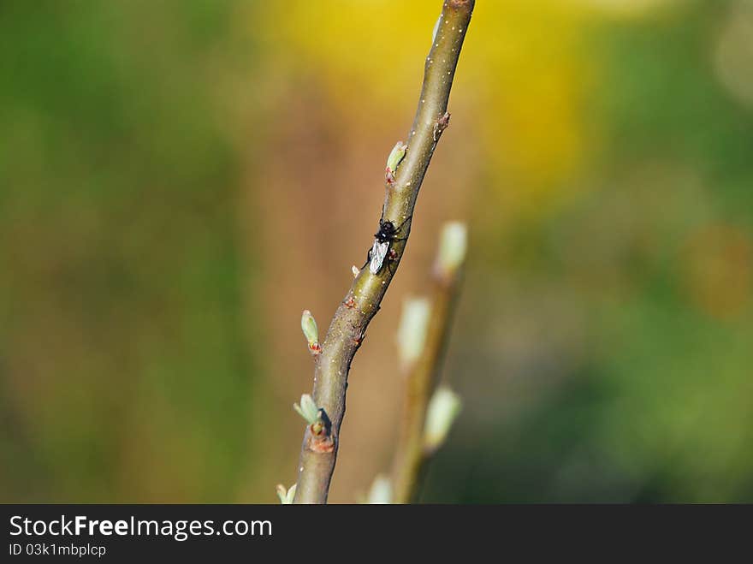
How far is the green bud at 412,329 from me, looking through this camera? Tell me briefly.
0.199 metres.
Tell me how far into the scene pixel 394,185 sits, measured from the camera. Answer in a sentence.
I'd say 0.170 metres.
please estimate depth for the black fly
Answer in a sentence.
The camera is 0.177 metres from the black fly.
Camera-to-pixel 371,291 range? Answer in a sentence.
It's roughly 0.170 metres from the lens.
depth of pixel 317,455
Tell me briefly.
Around 0.166 metres.
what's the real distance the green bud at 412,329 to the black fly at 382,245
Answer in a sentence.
I'd say 0.027 metres.
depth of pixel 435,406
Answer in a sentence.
The depth is 0.200 metres.
